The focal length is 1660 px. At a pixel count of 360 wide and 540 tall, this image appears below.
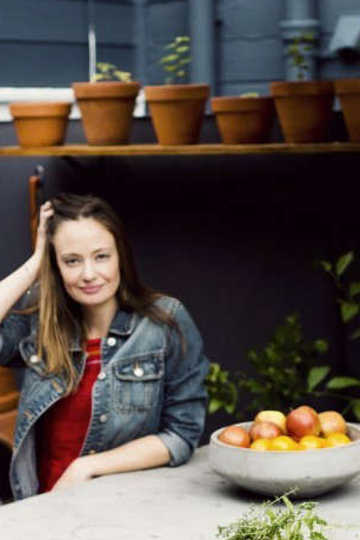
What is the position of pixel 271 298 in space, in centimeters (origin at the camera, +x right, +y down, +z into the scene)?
(32, 10, 591)

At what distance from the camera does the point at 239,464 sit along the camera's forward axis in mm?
3557

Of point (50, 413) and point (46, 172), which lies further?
point (46, 172)

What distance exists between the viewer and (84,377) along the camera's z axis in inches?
167

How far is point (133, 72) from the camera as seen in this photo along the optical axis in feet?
23.4

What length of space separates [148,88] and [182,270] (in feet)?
2.38

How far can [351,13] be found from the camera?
6384mm

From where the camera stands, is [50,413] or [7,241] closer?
[50,413]

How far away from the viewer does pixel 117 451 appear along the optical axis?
4.05m

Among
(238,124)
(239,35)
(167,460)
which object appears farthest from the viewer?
(239,35)

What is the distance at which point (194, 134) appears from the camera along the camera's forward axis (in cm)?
585

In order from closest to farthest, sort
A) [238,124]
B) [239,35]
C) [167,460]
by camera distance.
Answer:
[167,460]
[238,124]
[239,35]

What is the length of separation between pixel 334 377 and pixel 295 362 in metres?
0.38

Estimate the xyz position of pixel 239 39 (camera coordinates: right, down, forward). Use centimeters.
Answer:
(24, -93, 674)

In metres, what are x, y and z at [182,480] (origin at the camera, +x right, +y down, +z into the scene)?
(0.01, 0.50, 3.90)

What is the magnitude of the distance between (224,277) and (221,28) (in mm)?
1244

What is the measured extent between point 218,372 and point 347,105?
3.13ft

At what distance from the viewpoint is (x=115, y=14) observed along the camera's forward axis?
704 cm

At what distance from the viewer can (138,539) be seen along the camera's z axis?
333 centimetres

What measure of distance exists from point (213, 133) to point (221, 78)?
2.64ft

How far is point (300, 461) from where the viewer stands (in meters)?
3.50

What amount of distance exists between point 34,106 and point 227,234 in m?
0.83

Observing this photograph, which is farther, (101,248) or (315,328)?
(315,328)
